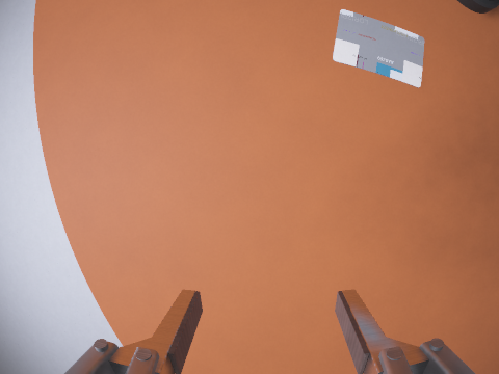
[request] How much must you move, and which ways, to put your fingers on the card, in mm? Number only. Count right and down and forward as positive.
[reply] 97, -148, 124
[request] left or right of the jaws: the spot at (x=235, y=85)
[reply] left
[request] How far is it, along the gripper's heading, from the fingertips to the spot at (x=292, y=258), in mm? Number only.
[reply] 122
